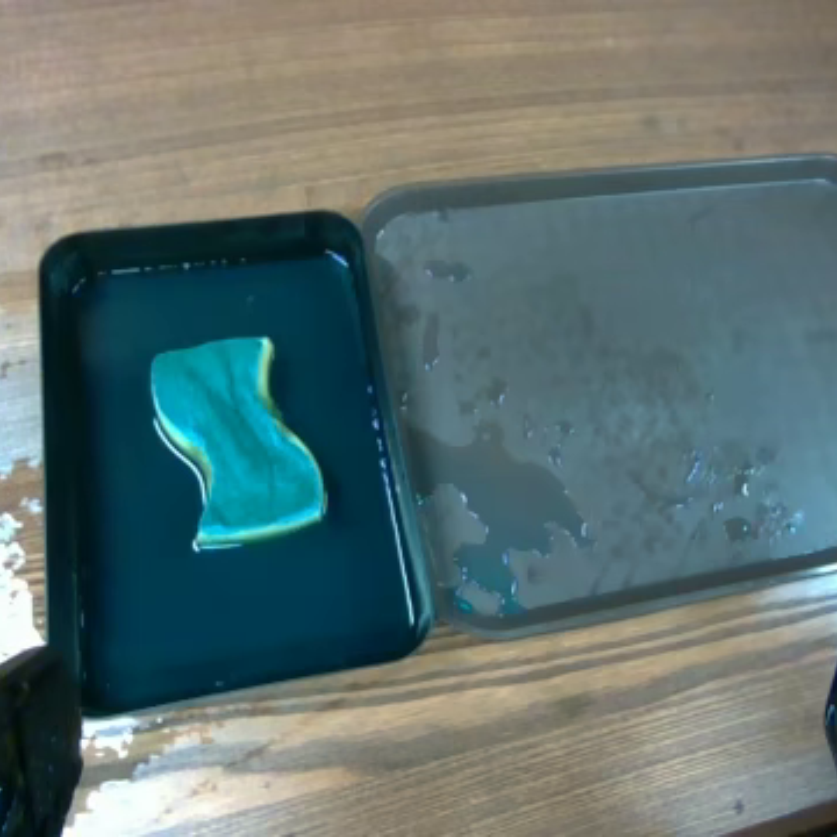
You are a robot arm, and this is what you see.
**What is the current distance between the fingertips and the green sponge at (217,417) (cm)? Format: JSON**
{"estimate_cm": 35}

